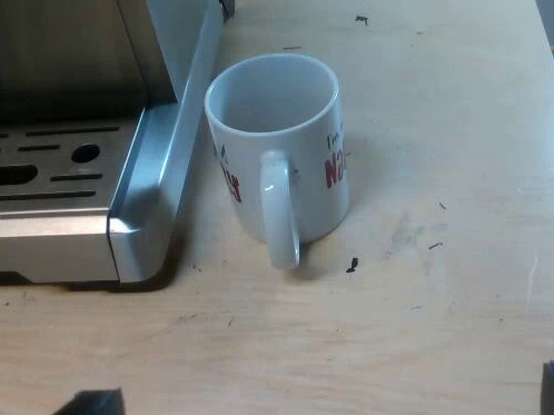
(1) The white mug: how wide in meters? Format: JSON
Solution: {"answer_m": 0.078}
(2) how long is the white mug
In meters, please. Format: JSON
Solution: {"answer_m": 0.123}
